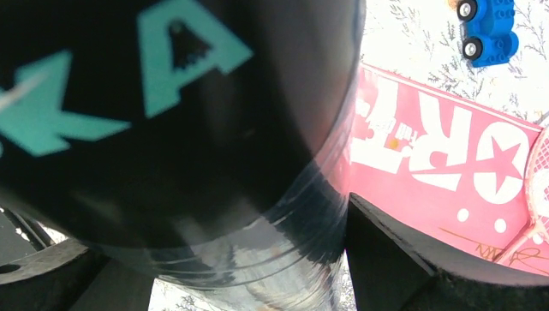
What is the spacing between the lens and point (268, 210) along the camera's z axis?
0.250 ft

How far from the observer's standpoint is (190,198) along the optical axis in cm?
6.5

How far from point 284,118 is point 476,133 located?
0.475 m

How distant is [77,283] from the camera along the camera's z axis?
7.5cm

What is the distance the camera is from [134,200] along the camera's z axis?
0.062m

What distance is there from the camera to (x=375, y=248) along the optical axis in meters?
0.107

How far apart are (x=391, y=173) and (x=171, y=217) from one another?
1.280 ft

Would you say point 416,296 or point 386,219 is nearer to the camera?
point 416,296

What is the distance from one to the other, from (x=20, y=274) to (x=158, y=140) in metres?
0.041

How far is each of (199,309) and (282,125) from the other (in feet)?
1.165

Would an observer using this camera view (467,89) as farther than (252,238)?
Yes

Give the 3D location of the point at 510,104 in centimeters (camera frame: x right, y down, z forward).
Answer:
(31.1, -6.8, 50.5)

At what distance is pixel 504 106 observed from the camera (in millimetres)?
503

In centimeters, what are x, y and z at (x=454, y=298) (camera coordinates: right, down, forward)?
(3.1, 2.5, 6.6)

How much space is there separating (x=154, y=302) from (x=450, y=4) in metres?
0.485

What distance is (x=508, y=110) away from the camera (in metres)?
0.505

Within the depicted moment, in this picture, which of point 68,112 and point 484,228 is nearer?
point 68,112

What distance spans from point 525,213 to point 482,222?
69 millimetres

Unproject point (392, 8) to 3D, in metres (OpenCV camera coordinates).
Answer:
(0.138, -0.173, 0.440)

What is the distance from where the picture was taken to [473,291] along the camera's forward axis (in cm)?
6.1

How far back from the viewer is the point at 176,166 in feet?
0.194

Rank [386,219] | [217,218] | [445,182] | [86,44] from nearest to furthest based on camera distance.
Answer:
[86,44]
[217,218]
[386,219]
[445,182]

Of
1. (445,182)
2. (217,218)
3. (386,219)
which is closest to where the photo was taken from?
(217,218)
